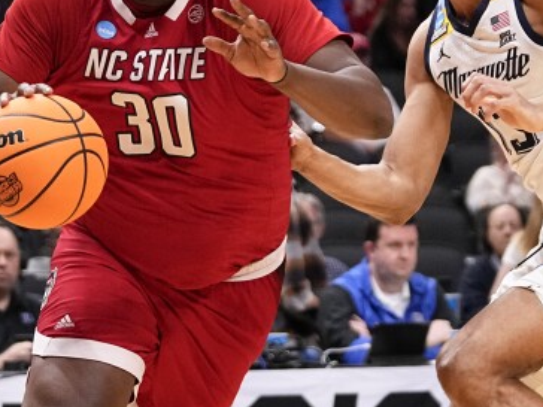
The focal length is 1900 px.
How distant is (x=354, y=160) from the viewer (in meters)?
11.7

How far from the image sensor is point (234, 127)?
4881mm

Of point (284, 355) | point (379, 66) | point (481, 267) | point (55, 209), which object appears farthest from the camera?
point (379, 66)

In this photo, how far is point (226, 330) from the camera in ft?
16.5

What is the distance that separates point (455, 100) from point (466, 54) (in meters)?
0.16

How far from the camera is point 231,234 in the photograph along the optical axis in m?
4.95

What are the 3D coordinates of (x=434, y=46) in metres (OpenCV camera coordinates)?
(0.46, -0.44, 5.34)

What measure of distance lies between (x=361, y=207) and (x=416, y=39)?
24.7 inches

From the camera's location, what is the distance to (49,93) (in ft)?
14.5

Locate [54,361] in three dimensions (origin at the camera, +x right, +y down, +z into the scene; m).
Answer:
(-0.53, 0.39, 4.63)

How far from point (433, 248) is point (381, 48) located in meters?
2.41

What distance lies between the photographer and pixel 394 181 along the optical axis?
5103 mm

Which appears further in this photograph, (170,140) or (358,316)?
(358,316)

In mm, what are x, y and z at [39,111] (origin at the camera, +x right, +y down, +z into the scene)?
(-529, -211, 4350)

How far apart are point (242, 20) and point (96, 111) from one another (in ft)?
2.06

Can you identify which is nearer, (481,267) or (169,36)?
(169,36)

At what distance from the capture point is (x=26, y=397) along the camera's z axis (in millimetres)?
4603

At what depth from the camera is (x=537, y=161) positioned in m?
5.23

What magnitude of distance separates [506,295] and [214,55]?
39.6 inches

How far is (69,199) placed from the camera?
172 inches

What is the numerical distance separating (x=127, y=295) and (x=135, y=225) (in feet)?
0.65

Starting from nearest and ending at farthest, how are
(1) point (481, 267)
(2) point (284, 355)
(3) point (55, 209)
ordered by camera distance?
(3) point (55, 209)
(2) point (284, 355)
(1) point (481, 267)

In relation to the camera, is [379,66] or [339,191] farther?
[379,66]
